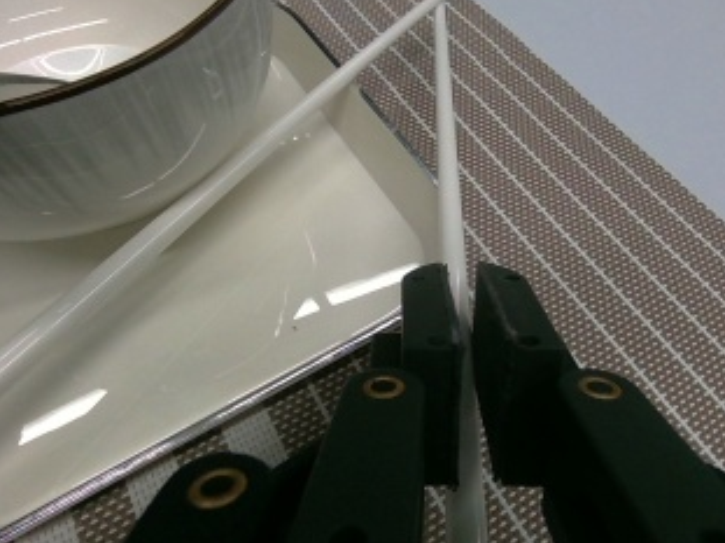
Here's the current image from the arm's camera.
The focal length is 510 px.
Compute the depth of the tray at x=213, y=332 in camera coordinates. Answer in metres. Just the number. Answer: 0.137
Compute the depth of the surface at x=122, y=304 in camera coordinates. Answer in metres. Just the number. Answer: 0.143
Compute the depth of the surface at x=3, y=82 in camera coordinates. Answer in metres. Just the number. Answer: 0.089
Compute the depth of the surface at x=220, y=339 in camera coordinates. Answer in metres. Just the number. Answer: 0.136
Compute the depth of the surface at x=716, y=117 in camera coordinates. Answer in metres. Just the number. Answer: 0.182
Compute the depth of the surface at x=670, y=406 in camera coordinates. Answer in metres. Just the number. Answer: 0.123
